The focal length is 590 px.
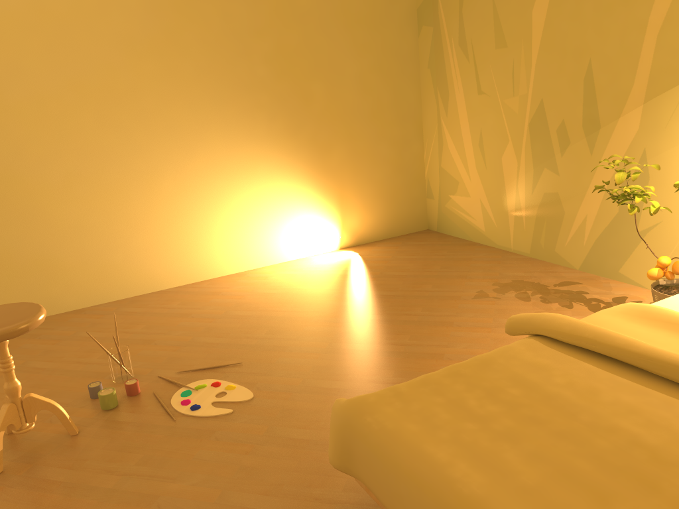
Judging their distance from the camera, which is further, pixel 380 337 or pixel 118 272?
pixel 118 272

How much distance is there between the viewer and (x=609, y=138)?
3.37 meters

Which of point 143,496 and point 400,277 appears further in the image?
point 400,277

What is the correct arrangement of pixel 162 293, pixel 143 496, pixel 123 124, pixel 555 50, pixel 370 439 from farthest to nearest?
pixel 162 293 > pixel 123 124 > pixel 555 50 > pixel 143 496 > pixel 370 439

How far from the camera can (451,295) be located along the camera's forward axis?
3543 mm

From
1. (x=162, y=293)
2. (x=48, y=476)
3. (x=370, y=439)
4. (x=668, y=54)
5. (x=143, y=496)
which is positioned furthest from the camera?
(x=162, y=293)

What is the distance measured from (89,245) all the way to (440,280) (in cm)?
232

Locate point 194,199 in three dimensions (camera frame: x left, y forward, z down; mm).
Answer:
(1021, 4144, -385)

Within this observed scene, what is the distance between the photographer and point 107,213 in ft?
12.8

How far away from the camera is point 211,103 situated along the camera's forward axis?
407 centimetres

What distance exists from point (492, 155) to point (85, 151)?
2769 millimetres

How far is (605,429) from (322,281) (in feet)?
9.00

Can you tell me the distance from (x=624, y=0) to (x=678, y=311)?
1987mm

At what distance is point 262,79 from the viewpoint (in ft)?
13.8

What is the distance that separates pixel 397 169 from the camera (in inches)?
192

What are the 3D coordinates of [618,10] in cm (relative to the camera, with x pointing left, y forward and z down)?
(-150, 316, -131)

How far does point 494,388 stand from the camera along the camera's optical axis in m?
1.62

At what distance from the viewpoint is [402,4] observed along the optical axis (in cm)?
460

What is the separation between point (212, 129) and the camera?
410cm

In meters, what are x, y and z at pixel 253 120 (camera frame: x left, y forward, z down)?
(0.62, 4.23, -0.96)

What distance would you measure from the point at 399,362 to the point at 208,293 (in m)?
1.72

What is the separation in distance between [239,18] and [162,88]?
724mm

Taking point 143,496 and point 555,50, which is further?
point 555,50
